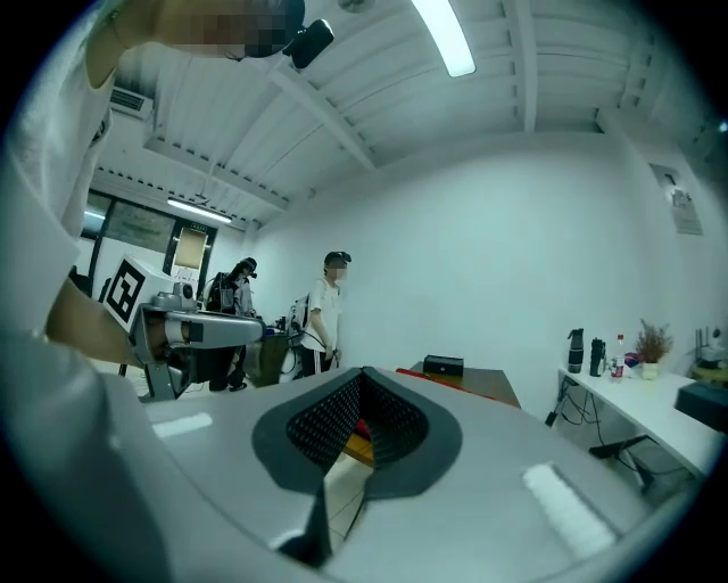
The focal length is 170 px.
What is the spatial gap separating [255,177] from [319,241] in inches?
60.68

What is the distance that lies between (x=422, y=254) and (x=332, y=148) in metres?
1.622

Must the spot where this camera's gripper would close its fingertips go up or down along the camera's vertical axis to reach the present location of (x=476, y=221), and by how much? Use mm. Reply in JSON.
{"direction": "up", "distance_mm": 540}

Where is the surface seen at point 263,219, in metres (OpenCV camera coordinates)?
(-2.252, -1.512, 3.356)

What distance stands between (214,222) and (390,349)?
14.381 ft

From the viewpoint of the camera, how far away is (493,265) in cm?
100.6

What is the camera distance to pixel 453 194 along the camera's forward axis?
1.217 m

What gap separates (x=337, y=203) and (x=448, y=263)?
151.4 cm

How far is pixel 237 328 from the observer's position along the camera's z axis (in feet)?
0.505

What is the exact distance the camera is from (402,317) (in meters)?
1.323

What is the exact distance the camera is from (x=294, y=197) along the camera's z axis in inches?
102.88

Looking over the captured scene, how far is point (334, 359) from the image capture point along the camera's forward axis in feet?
4.624

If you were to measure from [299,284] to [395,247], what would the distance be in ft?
4.374

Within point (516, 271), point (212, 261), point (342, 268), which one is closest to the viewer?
point (516, 271)

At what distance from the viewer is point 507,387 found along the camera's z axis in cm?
62.9

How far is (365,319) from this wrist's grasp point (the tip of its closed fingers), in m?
1.418

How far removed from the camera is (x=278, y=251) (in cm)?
263.5

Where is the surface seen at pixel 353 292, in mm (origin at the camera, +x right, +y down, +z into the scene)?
(-110, 46, 1628)

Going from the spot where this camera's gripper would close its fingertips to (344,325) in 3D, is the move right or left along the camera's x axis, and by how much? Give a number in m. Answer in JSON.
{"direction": "left", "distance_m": 0.192}

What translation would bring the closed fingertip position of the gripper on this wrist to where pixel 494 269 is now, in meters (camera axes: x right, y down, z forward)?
(0.882, -0.174, 0.893)

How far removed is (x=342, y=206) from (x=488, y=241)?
1557 mm

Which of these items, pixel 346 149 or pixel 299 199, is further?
pixel 299 199

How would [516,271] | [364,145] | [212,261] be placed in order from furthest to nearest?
[212,261] > [364,145] > [516,271]

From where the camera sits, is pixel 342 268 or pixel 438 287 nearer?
pixel 438 287

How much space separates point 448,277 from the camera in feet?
3.841

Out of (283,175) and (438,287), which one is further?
(283,175)

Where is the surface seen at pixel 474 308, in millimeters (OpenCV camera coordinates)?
(743, 140, 1041)
